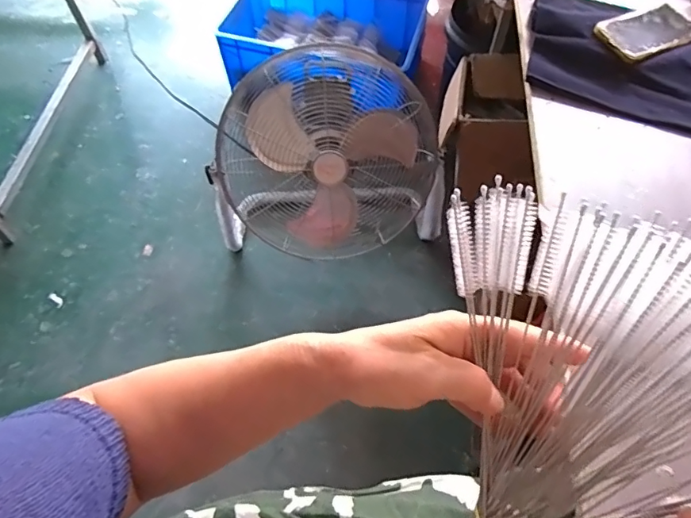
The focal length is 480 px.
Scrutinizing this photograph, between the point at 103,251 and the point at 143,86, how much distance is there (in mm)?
562

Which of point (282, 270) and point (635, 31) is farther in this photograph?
point (282, 270)

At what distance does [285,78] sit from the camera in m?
0.991

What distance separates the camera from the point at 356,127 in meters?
1.019

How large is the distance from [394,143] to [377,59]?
7.21 inches

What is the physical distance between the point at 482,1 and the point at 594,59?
0.565 meters

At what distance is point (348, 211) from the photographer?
1144 mm

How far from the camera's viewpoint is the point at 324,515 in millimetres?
483

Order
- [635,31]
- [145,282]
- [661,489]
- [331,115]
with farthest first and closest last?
[145,282] > [331,115] > [635,31] > [661,489]

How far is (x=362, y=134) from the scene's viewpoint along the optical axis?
103.3 centimetres

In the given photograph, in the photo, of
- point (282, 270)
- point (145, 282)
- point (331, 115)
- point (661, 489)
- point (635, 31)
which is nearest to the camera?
point (661, 489)

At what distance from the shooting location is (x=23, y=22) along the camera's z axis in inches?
79.38

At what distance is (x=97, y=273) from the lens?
1.658 meters

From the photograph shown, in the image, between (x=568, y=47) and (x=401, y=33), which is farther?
(x=401, y=33)

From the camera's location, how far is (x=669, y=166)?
58.6 cm

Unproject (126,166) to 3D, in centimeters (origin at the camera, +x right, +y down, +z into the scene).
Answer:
(-69.7, -30.0, 155.6)

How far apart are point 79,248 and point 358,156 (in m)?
1.060

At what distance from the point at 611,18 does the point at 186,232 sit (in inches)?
42.53

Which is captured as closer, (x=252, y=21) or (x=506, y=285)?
(x=506, y=285)

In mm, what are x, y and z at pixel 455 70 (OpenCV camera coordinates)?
(269, -457, 1140)

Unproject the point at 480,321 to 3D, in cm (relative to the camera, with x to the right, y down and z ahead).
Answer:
(7.8, 3.6, 28.0)

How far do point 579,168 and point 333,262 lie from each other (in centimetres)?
71.2

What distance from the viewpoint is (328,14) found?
1.503 meters
